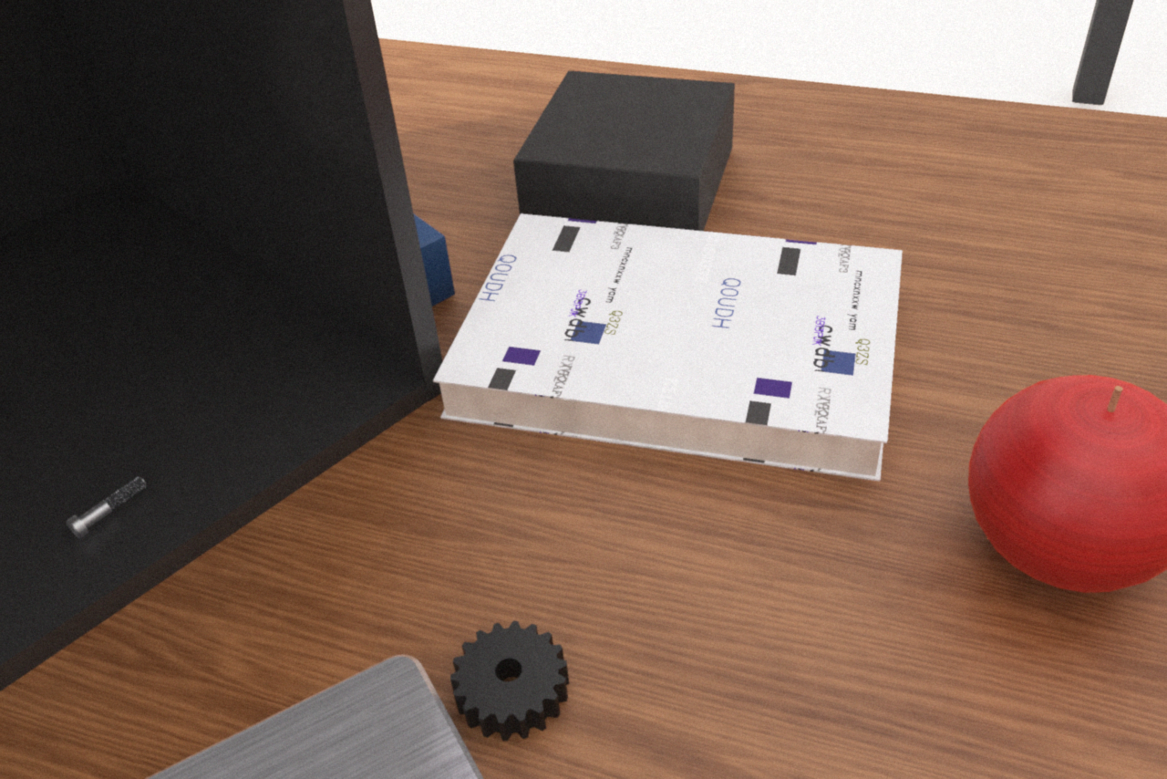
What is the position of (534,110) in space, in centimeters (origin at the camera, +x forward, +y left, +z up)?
(70.9, 3.2, 18.2)

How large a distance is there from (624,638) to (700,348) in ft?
0.47

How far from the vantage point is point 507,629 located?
0.40 metres

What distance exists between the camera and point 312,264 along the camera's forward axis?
0.52m

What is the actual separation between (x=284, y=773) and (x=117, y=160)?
42.7 centimetres

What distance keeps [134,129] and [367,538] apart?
303 millimetres

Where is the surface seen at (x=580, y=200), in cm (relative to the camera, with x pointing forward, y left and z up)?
(58.7, 0.2, 10.3)

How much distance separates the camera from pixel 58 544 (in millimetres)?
442

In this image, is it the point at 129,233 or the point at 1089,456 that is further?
the point at 129,233

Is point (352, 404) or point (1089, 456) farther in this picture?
point (352, 404)

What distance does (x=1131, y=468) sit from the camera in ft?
1.19

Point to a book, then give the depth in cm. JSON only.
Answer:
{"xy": [684, 344], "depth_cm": 49.2}

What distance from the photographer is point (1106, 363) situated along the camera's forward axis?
50.0cm

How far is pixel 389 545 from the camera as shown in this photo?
44.6 cm

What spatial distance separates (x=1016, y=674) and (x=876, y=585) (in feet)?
0.19

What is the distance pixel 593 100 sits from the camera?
0.62 m

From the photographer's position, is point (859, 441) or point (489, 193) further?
point (489, 193)

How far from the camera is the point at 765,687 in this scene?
38.8 centimetres

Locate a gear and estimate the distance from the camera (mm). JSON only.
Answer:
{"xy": [515, 696], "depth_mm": 377}
